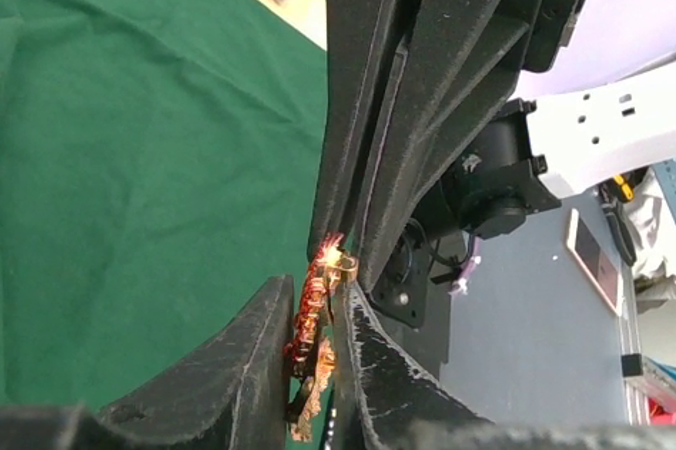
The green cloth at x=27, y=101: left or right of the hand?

Left, judging by the image.

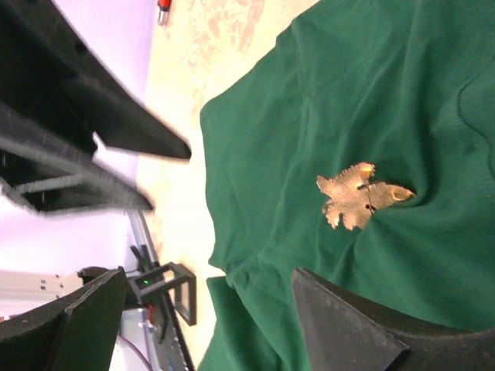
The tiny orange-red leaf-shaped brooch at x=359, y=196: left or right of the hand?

Right, judging by the image.

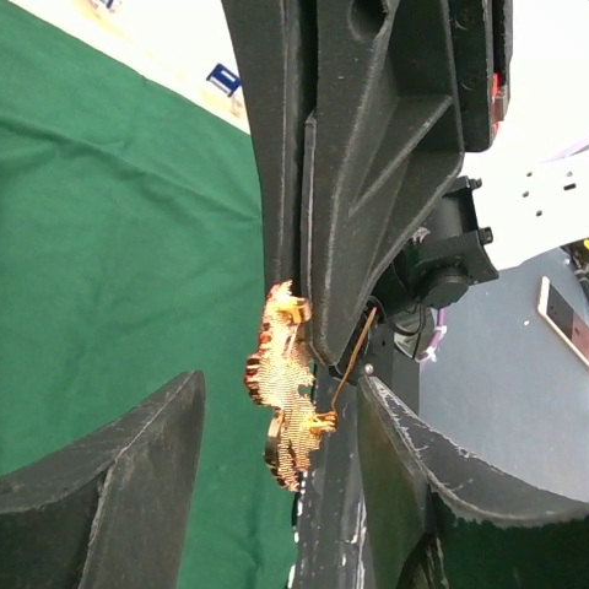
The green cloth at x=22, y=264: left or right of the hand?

Left, judging by the image.

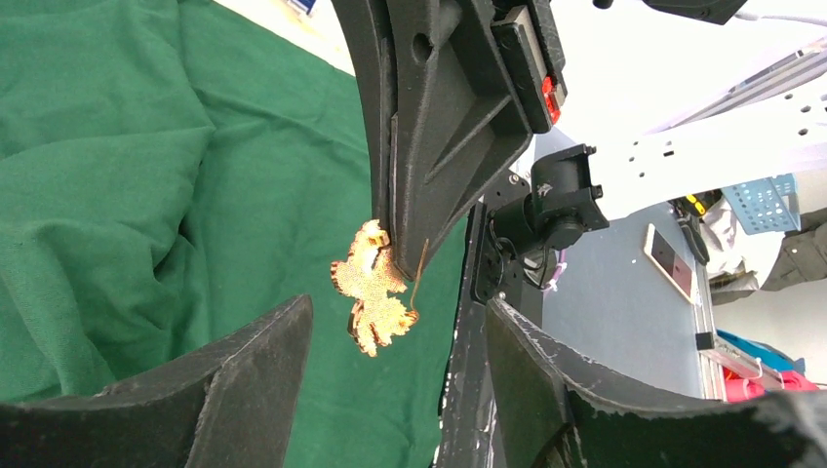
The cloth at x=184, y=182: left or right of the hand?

Left, judging by the image.

